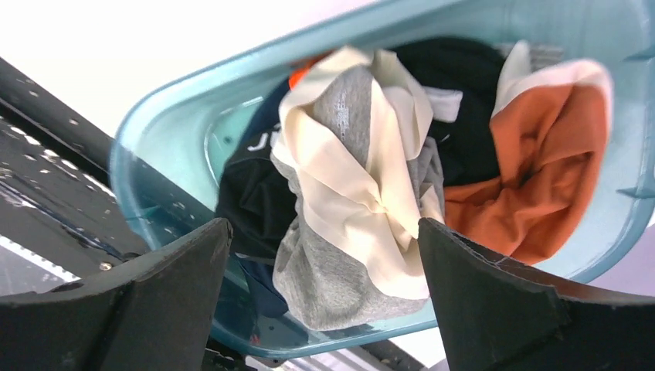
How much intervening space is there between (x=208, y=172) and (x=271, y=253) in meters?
0.11

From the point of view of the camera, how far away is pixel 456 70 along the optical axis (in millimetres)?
225

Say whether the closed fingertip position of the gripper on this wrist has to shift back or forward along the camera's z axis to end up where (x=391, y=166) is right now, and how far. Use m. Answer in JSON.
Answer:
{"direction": "forward", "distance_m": 0.048}

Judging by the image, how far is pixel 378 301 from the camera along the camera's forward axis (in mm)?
207

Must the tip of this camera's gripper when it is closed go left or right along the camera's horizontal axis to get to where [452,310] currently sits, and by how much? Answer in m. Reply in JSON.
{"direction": "right", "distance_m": 0.044}

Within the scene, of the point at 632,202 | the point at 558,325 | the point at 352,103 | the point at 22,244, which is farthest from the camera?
the point at 22,244

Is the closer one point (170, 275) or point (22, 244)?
point (170, 275)

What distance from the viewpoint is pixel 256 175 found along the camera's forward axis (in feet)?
0.76

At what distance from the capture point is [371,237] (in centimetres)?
20.7

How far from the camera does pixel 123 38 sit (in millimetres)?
263

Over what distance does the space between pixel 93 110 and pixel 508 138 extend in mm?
327

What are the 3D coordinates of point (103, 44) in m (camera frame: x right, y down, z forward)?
(-0.177, -0.114, 0.264)

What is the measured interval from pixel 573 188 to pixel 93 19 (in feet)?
1.18

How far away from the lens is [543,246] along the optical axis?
223mm

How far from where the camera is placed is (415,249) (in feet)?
0.67

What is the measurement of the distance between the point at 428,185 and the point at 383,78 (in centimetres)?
7.2

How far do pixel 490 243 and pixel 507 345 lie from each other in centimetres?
15.4

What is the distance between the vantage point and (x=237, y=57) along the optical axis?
19.4 centimetres

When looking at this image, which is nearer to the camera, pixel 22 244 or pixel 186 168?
pixel 186 168

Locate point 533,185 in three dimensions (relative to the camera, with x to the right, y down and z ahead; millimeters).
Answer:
(135, -1, 216)

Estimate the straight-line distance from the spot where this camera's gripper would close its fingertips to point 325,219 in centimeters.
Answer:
5.0

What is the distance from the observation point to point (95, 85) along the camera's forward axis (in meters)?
0.28

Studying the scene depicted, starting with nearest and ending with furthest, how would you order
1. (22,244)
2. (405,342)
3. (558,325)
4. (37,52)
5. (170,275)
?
(558,325) < (170,275) < (37,52) < (22,244) < (405,342)

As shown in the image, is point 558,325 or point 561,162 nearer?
point 558,325

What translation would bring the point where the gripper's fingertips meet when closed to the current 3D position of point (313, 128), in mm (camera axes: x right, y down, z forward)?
(-6, -50, 39)

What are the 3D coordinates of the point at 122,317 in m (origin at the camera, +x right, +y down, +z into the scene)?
(-0.044, 0.028, 0.071)

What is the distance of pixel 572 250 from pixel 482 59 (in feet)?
0.59
